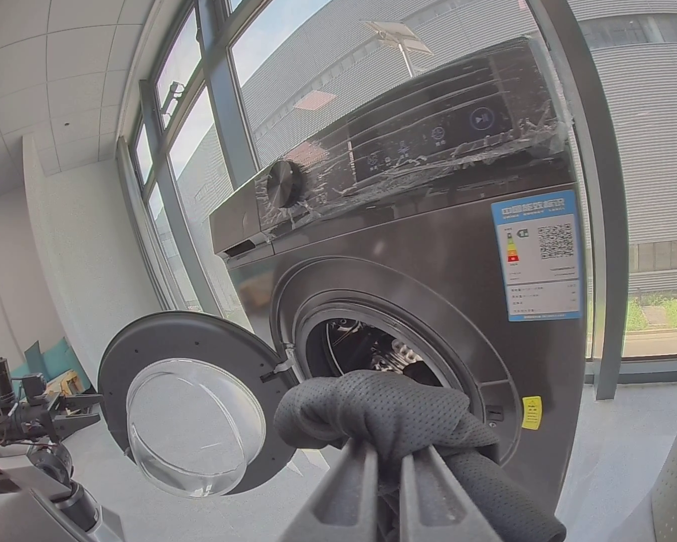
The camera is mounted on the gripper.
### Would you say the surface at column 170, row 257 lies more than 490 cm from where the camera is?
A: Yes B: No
B

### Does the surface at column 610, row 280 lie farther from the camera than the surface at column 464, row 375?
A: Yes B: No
A

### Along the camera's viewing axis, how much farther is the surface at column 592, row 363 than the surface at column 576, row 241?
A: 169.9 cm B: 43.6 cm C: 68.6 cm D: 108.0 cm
B

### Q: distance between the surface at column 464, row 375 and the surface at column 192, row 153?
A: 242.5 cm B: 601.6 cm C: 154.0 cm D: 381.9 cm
A

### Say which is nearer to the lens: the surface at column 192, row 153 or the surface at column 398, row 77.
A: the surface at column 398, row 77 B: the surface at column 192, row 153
A

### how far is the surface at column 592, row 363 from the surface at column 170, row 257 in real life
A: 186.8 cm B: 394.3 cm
B

